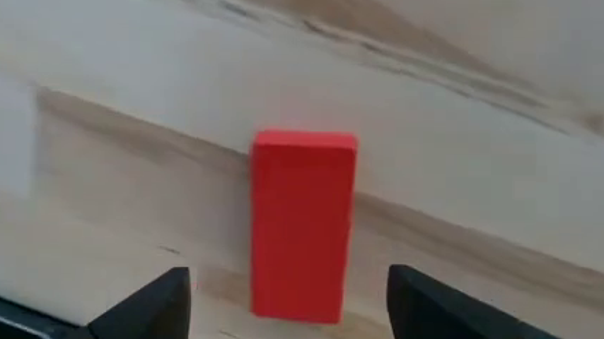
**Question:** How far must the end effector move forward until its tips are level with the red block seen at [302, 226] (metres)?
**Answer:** Roughly 0.03 m.

